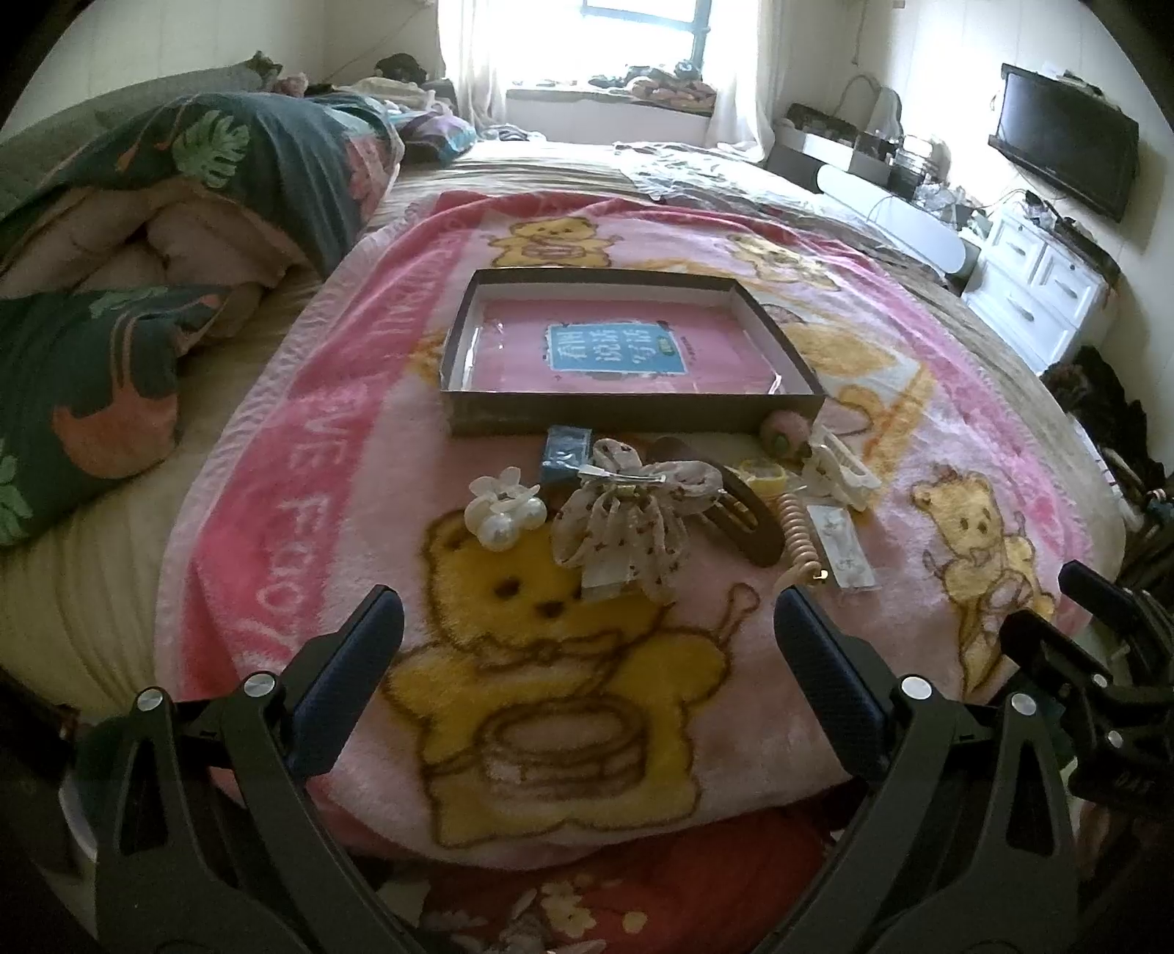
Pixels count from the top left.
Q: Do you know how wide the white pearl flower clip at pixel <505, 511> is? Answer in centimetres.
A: That'd be about 4.2 centimetres.
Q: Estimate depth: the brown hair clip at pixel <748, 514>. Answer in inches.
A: Depth: 10.5 inches.
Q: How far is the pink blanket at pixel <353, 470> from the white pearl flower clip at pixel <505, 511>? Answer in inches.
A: They're about 5.1 inches apart.
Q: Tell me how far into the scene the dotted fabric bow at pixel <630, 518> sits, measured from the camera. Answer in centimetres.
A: The depth is 23.1 centimetres.
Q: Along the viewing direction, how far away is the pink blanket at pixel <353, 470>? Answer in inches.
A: I'd say 11.4 inches.
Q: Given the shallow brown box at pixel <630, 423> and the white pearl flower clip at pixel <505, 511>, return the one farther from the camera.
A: The shallow brown box.
